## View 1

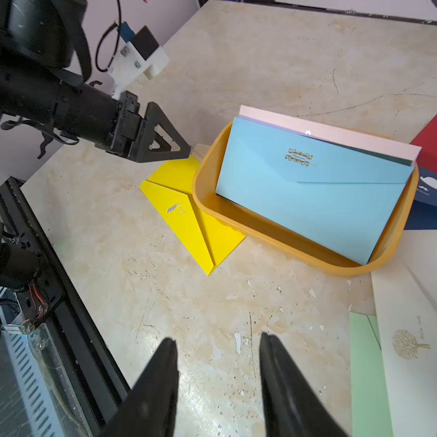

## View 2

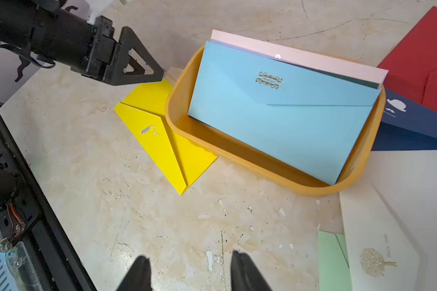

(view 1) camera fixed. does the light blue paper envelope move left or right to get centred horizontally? left
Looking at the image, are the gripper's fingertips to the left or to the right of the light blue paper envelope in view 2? left
